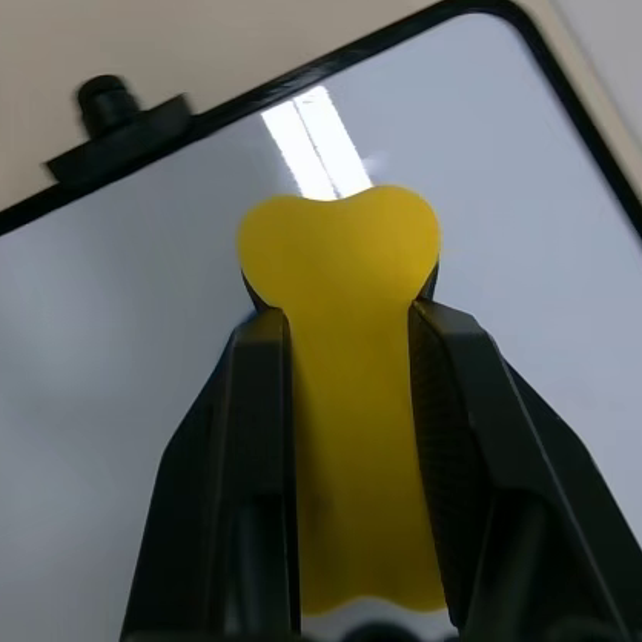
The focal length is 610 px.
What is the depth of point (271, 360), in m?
0.078
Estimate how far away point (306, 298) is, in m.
0.097
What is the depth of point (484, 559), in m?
0.065
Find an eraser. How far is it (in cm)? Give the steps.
Location: (343, 367)
Opposite edges: (337, 200), (353, 601)
Apparent size = √((353 - 337)² + (601 - 200)²) = 401 px
True size ≈ 6.1 cm
Depth = focal length × true size / apparent size = 610 × 6.1 / 401 = 9.3 cm
